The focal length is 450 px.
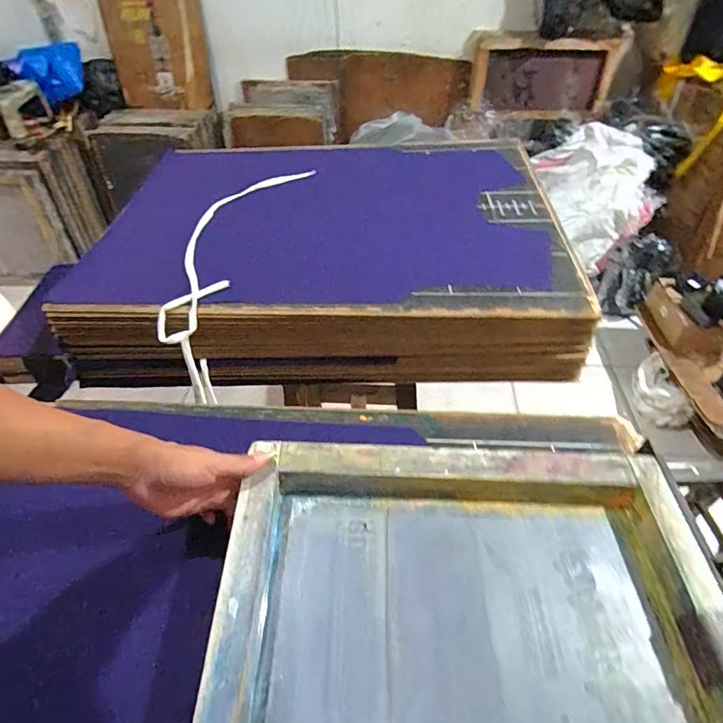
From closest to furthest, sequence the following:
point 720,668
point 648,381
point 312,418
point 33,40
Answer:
point 720,668, point 312,418, point 648,381, point 33,40

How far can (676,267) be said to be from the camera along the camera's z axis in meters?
1.874

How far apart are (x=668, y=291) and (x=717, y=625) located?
5.127ft

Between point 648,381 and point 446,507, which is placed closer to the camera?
point 446,507

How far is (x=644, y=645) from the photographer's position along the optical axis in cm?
42.7

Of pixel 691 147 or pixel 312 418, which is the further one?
pixel 691 147

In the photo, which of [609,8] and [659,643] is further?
[609,8]

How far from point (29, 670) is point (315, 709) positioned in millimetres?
290

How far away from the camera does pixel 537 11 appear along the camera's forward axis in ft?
6.742

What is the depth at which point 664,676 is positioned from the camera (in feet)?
1.339

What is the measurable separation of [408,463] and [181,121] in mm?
2222

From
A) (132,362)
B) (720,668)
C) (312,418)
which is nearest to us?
(720,668)

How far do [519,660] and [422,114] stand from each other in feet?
7.969

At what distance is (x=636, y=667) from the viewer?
41.5cm

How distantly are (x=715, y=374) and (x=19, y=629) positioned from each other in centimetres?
183.0

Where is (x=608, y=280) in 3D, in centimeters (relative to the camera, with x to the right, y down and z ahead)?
(106.7, -34.9, 194.5)

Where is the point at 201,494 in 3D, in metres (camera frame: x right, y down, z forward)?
(-0.174, 0.144, 0.489)

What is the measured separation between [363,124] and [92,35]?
135.1cm

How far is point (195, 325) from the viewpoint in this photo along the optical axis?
2.124 ft

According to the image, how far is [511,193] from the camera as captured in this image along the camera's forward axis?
86.7 cm

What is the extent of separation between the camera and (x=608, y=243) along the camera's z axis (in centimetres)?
171.7

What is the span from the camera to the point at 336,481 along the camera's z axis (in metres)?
0.508

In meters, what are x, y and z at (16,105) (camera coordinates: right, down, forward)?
(-1.422, -1.055, 1.855)
